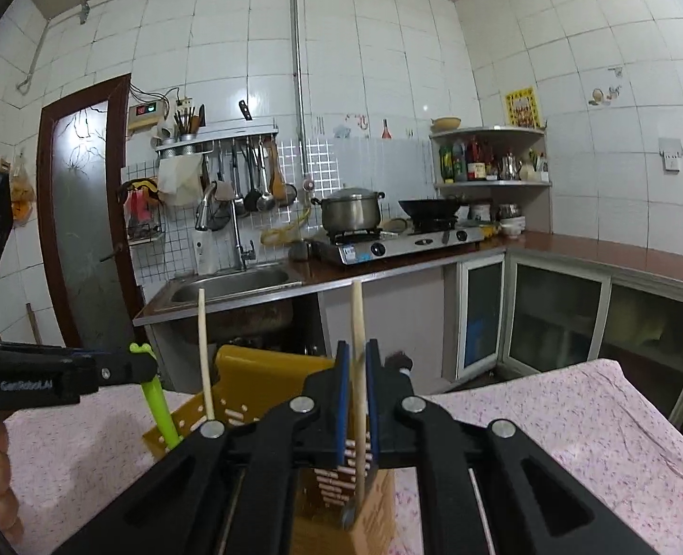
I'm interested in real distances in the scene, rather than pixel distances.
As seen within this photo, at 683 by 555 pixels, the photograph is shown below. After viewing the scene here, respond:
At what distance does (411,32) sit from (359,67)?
0.586 metres

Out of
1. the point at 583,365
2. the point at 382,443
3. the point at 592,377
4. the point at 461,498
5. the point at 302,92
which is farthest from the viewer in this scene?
the point at 302,92

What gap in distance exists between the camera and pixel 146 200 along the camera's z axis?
1.121m

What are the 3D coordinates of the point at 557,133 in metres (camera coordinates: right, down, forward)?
(1.272, -0.857, 1.218)

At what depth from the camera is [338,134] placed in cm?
143.2

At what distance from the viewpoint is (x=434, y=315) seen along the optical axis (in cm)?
122.4

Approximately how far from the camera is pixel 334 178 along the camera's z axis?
146.9 cm

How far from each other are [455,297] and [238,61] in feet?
5.247

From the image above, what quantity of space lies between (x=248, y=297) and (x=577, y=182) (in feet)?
5.787

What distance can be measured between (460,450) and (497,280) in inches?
54.42

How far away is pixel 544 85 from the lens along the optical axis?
1.170m

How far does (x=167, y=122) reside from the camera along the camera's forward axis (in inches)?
41.94

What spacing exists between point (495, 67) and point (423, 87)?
61.6cm

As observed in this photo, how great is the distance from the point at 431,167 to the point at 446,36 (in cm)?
114.4

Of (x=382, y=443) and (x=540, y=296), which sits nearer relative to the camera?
(x=382, y=443)

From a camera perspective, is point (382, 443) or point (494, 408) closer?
point (382, 443)

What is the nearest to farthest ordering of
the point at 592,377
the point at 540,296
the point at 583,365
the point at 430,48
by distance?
the point at 592,377 → the point at 583,365 → the point at 540,296 → the point at 430,48

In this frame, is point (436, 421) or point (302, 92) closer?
point (436, 421)

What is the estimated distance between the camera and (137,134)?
3.484 feet

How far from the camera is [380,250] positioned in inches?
41.78

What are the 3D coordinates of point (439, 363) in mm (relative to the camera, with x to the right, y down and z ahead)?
(465, 415, 1303)

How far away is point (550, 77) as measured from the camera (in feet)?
3.622

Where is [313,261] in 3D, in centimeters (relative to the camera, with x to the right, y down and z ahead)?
(-12.3, -7.2, 129.2)
